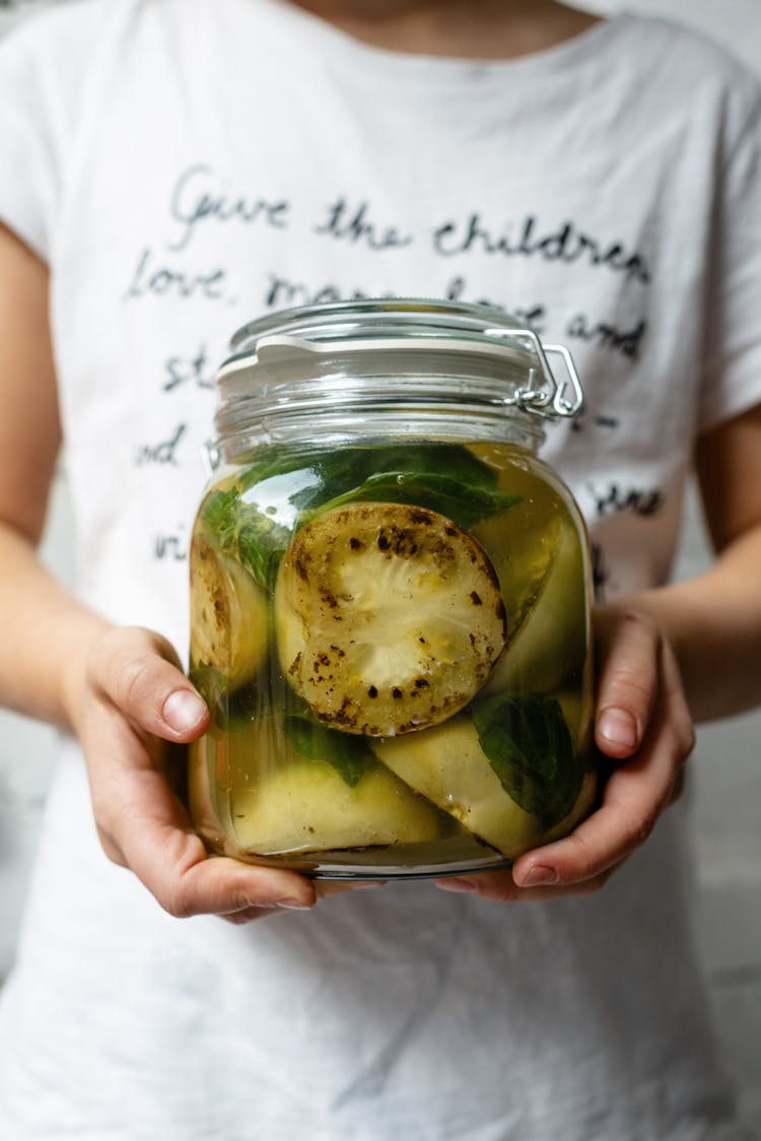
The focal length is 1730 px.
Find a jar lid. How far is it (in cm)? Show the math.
Position in the image: (402, 342)
Opposite edges: (234, 336), (569, 356)
Size in pixels = √((569 − 234)² + (356 − 336)²) = 336 px
True size ≈ 11.5 cm
Depth = focal length × true size ÷ size in pixels = 1730 × 11.5 ÷ 336 = 59.2 cm
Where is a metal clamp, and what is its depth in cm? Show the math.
Position in the image: (549, 384)
Opposite edges: (515, 330), (569, 417)
Size in pixels = √((569 − 515)² + (417 − 330)²) = 102 px
True size ≈ 3.6 cm
Depth = focal length × true size ÷ size in pixels = 1730 × 3.6 ÷ 102 = 61.1 cm
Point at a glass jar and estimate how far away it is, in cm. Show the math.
Position in the image: (391, 597)
Opposite edges: (391, 300), (391, 875)
Size in pixels = 875 − 300 = 575 px
True size ≈ 18.6 cm
Depth = focal length × true size ÷ size in pixels = 1730 × 18.6 ÷ 575 = 56.0 cm
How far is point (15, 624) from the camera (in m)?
0.728
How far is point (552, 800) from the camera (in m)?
0.573
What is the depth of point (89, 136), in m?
0.787
